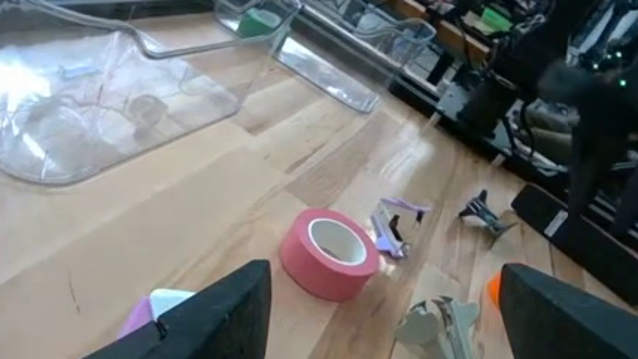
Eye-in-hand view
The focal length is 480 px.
farther from lens, the grey staple remover at [446, 335] or the spot at [526, 283]: The grey staple remover at [446, 335].
est. distance the grey staple remover at [446, 335] to the pink tape roll at [334, 252]: 3.5 inches.
est. distance the spot at [248, 225] to the spot at [501, 195]: 15.0 inches.
